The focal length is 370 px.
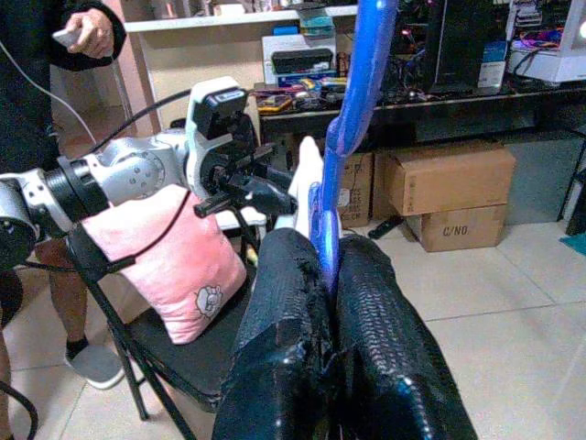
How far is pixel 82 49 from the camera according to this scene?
0.760m

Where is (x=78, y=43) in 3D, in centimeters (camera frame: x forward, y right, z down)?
(73.4, -44.3, -35.2)

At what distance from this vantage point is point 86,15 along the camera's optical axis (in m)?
0.750

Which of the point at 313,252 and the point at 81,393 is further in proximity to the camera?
the point at 81,393

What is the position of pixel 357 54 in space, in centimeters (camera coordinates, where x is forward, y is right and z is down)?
(6.7, 1.1, -3.0)

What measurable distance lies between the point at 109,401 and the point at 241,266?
0.670m

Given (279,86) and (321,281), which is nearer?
(321,281)

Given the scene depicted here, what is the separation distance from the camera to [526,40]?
1441mm

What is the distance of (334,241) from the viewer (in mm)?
84

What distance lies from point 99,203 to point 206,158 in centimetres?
11.9

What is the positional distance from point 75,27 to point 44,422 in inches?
44.12

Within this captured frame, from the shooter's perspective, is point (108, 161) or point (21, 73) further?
point (21, 73)

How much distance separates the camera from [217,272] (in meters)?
0.852

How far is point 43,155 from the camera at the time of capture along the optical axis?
85.3cm

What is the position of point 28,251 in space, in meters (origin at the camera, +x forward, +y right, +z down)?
(0.347, -0.257, 0.034)

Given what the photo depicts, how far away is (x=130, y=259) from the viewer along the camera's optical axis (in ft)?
2.464

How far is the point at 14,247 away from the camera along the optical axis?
333 mm

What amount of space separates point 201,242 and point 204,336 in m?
0.225

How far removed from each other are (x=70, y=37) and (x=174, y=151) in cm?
56.8

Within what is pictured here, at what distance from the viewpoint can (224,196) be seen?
1.230ft

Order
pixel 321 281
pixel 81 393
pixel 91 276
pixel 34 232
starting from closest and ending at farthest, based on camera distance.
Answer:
1. pixel 321 281
2. pixel 34 232
3. pixel 91 276
4. pixel 81 393

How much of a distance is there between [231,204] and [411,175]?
47.55 inches

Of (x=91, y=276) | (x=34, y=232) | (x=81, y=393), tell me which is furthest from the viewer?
(x=81, y=393)
